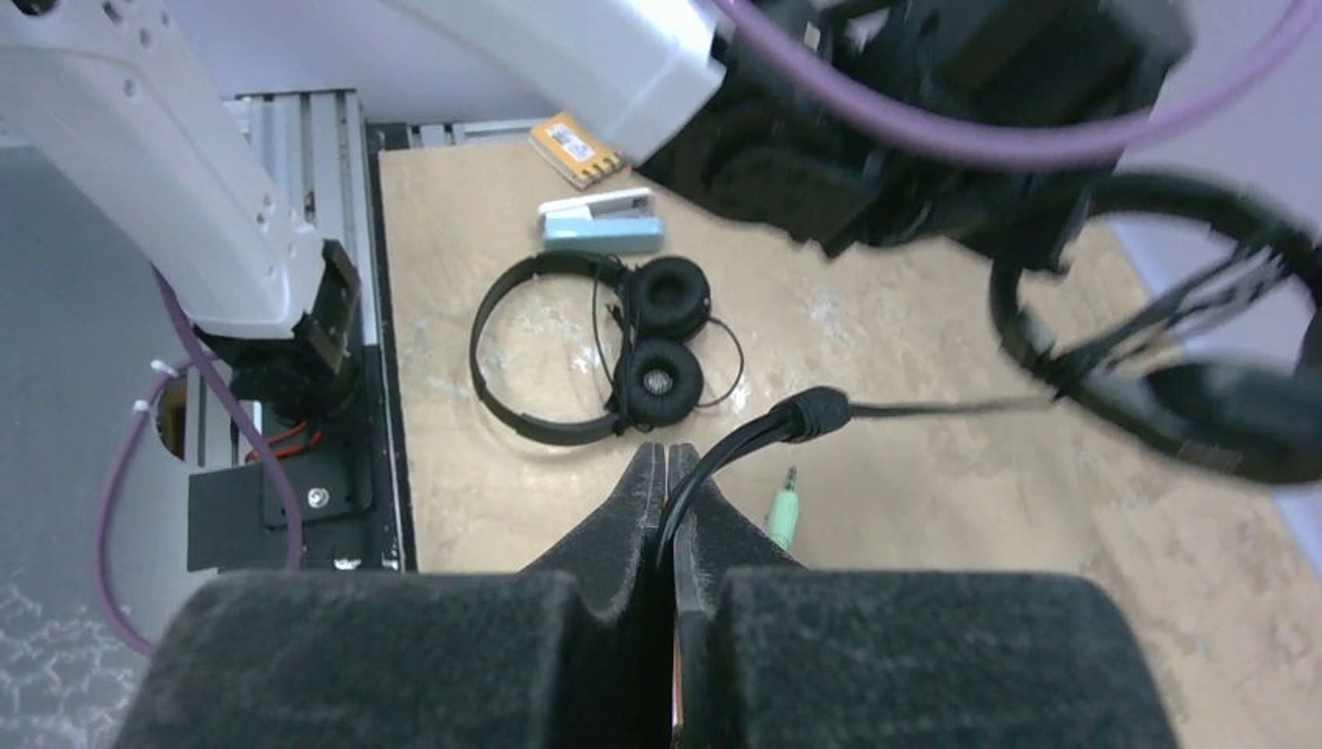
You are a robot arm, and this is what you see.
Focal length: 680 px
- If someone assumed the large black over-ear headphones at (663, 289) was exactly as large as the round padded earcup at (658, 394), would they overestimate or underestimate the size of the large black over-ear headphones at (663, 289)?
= underestimate
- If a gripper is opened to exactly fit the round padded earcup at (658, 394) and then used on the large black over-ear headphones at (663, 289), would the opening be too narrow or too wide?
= too narrow
